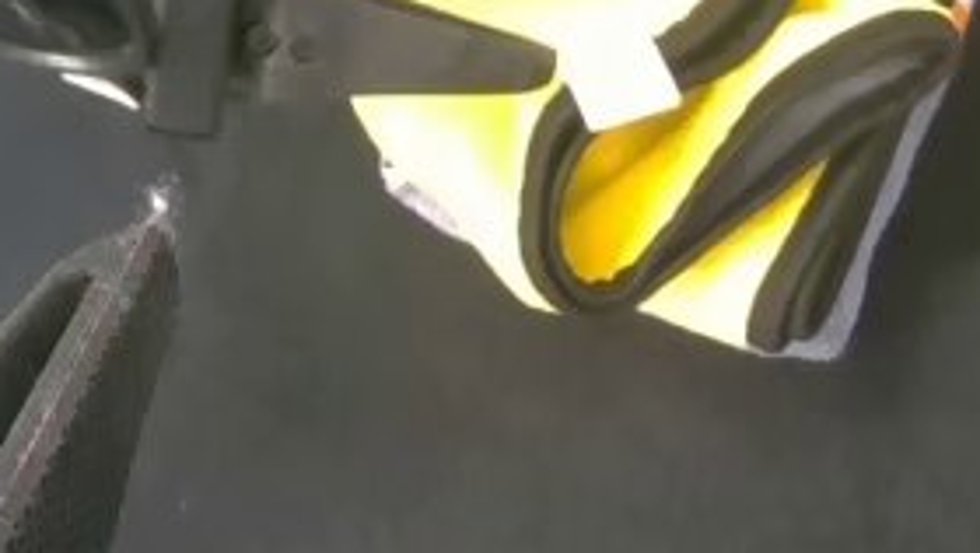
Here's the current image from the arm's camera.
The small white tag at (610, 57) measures 2.3 centimetres across.
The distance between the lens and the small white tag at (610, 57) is 28.2 centimetres.
